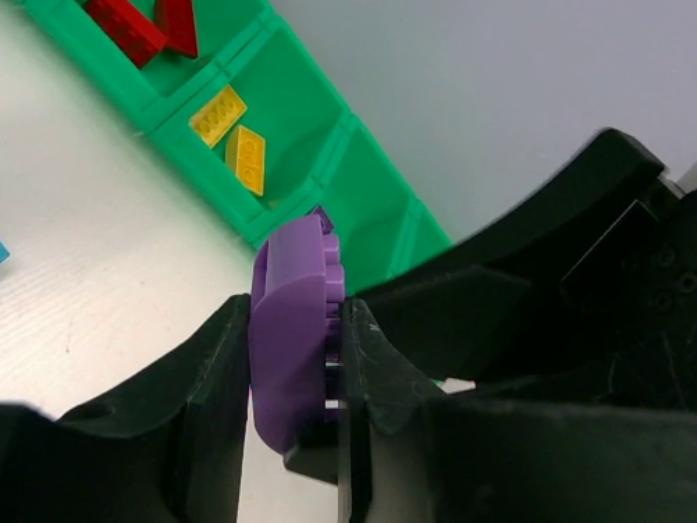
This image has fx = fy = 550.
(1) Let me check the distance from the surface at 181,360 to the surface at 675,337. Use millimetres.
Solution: 109 millimetres
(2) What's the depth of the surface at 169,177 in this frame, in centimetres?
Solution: 43.9 centimetres
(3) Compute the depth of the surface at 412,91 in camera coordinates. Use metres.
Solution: 0.629 metres
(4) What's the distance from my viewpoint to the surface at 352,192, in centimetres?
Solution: 60.2 centimetres
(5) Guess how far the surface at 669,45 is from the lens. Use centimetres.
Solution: 51.6 centimetres
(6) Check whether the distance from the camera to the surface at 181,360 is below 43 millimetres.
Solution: no
